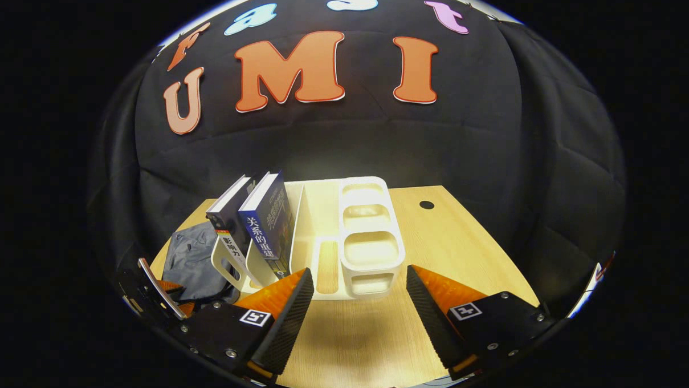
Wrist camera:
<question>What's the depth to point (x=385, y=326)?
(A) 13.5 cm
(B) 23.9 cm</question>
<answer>B</answer>
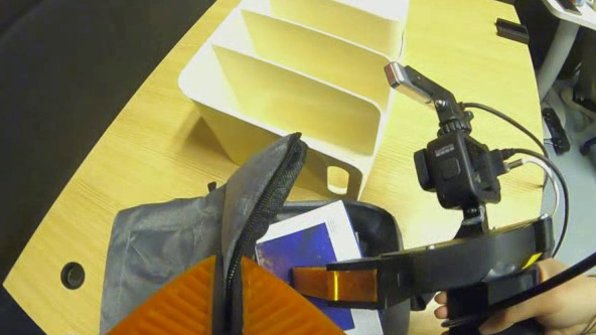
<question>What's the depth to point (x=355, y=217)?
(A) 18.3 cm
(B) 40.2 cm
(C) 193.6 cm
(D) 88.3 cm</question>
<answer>B</answer>
